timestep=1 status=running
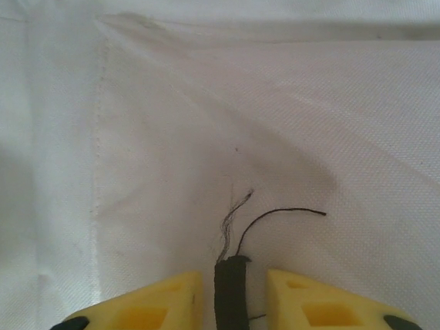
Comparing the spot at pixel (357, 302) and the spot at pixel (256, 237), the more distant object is the spot at pixel (256, 237).
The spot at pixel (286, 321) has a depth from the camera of 2.4 in.
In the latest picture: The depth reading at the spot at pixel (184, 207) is 4.1 in.
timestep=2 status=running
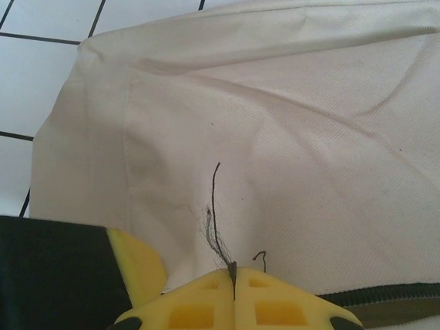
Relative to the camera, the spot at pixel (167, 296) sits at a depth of 2.8 in.
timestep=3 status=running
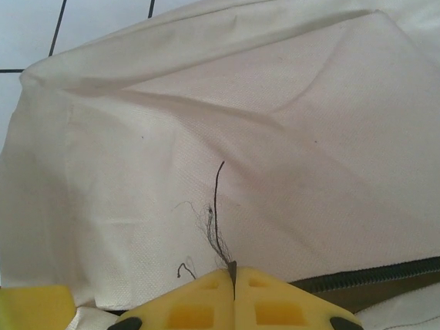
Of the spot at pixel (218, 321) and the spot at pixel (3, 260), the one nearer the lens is the spot at pixel (218, 321).
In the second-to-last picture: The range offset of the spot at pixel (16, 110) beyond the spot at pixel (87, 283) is 7.2 in.
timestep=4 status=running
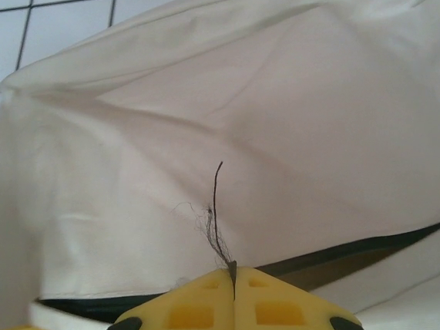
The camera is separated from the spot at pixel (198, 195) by 8.1 in.
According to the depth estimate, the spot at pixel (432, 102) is 8.2 in from the camera.
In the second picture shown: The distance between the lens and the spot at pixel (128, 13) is 11.7 in.
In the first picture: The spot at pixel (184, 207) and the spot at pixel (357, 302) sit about 2.4 in from each other.
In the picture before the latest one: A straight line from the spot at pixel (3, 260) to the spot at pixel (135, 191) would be 4.4 in long.
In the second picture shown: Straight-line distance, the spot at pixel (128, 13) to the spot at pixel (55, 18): 2.9 in.
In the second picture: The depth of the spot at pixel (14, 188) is 10.0 in.
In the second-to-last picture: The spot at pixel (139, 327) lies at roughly 2.4 in from the camera.
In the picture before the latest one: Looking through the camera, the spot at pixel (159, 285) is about 6.6 in away.
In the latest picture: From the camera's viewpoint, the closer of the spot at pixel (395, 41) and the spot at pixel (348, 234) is the spot at pixel (348, 234).
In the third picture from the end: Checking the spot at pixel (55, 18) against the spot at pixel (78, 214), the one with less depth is the spot at pixel (78, 214).
